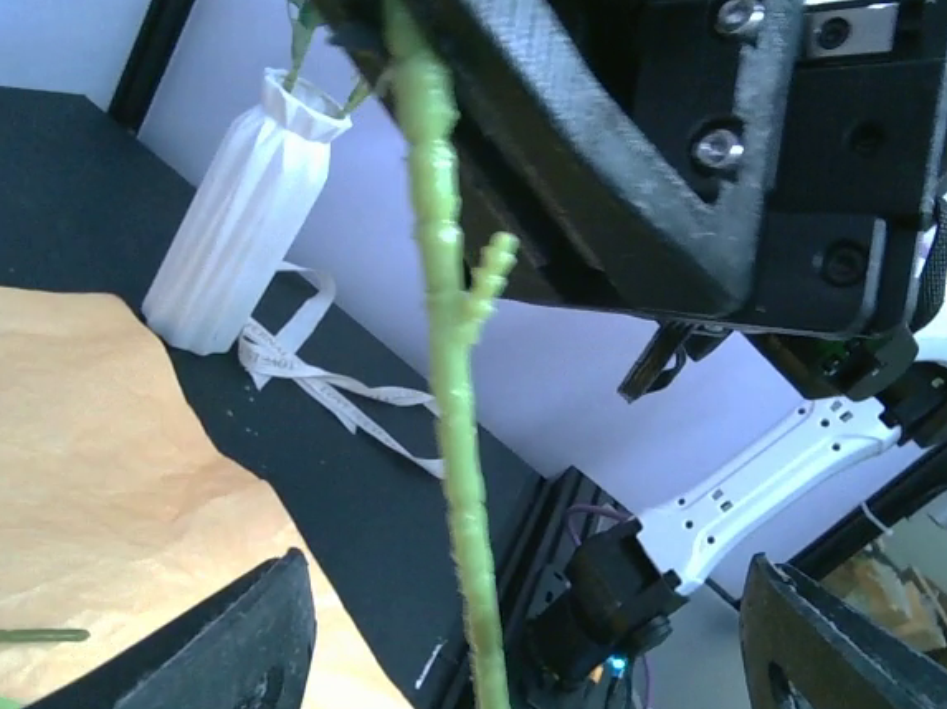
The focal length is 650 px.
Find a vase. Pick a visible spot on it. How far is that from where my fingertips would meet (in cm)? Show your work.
Where the fingertips would meet: at (529, 595), depth ≈ 9.6 cm
Vase: at (266, 176), depth ≈ 47.9 cm
Forward = object depth − fingertip depth = 47.9 − 9.6 = 38.3 cm
Right of the fingertips ≈ -19.2 cm
Down from the fingertips ≈ -17.9 cm
Total distance = √(forward² + right² + down²) = √(38.3² + (-19.2)² + (-17.9)²) = 46.4 cm
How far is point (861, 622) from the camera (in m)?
0.07
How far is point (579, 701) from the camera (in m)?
0.53
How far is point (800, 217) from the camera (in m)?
0.11
